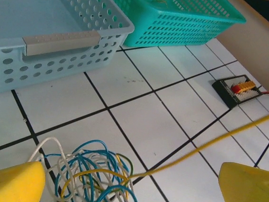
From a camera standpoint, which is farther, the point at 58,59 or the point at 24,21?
the point at 24,21

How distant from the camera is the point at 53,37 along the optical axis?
6.87 inches

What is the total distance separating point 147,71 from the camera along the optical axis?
349mm

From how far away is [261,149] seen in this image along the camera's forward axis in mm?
369

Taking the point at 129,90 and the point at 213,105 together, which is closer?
the point at 129,90

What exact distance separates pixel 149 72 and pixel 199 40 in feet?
0.68

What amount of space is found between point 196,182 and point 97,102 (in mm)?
175

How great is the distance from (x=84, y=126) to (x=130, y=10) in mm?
192

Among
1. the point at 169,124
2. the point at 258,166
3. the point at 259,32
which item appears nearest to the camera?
the point at 169,124

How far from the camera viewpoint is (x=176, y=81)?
37.4 centimetres

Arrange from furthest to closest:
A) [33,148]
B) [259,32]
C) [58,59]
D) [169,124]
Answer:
[259,32] → [169,124] → [58,59] → [33,148]

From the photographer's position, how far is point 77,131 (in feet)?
0.73

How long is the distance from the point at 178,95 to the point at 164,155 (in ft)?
0.43

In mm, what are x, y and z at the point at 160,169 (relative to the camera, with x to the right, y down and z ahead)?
(34, 90, 243)

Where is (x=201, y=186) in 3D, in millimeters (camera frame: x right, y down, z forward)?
(92, 117, 258)

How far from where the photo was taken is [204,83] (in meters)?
0.41

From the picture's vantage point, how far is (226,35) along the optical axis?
0.64m

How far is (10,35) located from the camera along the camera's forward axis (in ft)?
0.84

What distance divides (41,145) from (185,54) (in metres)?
0.38

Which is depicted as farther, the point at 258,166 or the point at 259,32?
the point at 259,32

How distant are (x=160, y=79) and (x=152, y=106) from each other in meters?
0.07

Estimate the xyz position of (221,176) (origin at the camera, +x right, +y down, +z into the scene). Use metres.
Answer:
(0.044, 0.038, 0.094)

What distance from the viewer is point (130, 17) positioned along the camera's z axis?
302mm
